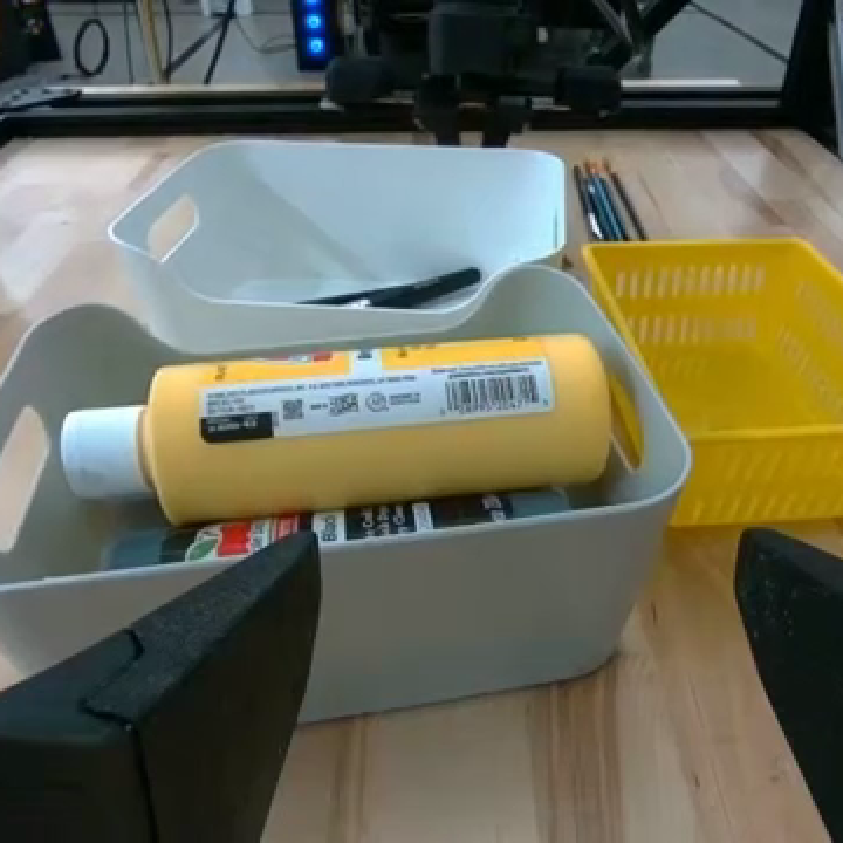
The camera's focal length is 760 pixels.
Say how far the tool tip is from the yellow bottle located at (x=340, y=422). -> 12.2 centimetres in a straight line.
